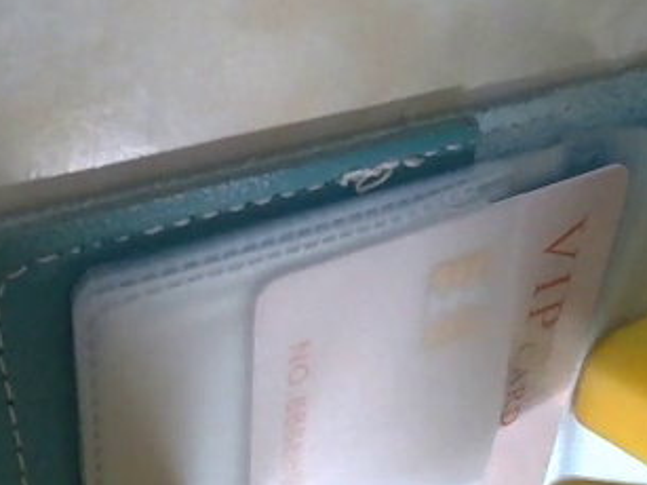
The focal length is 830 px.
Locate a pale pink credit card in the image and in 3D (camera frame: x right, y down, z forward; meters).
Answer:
[397, 397], at (0.008, 0.018, 0.101)

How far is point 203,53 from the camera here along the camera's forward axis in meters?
0.072

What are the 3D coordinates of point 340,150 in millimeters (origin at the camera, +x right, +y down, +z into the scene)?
(1, -9, 85)

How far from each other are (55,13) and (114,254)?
0.071 ft

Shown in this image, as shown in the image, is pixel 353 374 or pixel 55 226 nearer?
pixel 55 226

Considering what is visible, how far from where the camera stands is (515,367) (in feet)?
0.372

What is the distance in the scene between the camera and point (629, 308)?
126mm

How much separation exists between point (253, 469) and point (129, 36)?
4.9cm

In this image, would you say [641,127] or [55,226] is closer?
[55,226]

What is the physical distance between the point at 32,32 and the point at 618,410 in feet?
0.323

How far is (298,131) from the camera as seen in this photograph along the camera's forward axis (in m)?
0.083

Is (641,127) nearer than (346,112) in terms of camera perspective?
No

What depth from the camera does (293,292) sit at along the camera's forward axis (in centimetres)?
8.4

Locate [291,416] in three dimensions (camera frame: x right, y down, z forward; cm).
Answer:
(-0.4, 1.9, 9.1)

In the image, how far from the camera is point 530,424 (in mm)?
123

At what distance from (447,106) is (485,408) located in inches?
1.65

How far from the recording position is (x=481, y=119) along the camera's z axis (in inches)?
3.77

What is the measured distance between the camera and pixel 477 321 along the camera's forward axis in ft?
0.341
